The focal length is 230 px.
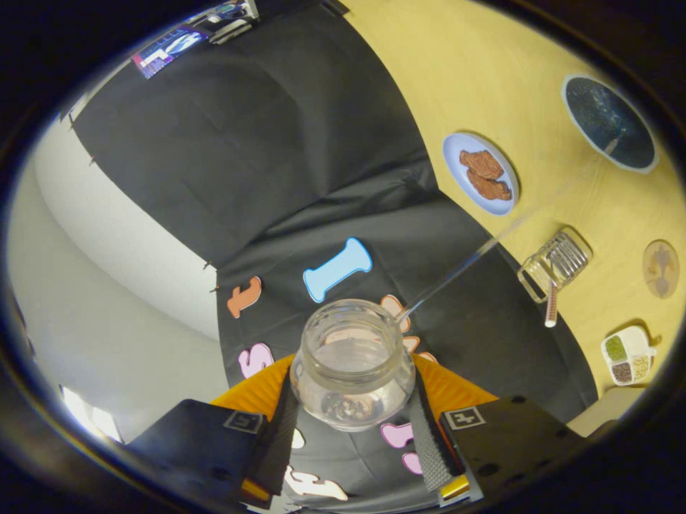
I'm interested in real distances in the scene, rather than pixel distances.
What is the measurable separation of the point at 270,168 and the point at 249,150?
0.166 metres

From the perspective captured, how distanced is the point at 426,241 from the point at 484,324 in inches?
14.78

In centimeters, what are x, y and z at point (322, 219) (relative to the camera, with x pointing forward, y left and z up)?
(117.9, 10.5, 21.9)

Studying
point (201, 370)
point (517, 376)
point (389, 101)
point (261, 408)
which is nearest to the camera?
point (261, 408)

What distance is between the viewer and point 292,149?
1056 millimetres

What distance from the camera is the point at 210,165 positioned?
42.44 inches

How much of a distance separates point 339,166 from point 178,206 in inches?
43.91

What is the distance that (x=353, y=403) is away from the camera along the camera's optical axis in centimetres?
9.3

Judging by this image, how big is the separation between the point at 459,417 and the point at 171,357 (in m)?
3.204

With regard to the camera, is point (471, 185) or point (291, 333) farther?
point (291, 333)

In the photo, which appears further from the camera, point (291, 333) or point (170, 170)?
point (170, 170)

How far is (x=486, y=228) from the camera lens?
57.8 centimetres

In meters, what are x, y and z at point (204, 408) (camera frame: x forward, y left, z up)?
(0.063, 0.059, -0.070)

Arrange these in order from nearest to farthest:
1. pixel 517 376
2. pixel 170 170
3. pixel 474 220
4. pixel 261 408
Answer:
1. pixel 261 408
2. pixel 517 376
3. pixel 474 220
4. pixel 170 170

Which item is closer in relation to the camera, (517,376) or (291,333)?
(517,376)

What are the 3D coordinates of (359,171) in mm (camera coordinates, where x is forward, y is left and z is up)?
(1129, -81, 503)

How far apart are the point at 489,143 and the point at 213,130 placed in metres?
1.241

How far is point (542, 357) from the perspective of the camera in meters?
0.379

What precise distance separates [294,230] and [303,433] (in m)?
1.115

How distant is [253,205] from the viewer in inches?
50.75

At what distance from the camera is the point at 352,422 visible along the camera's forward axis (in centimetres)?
9.1

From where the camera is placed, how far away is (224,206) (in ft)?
4.238

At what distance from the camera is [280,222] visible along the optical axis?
1.359m
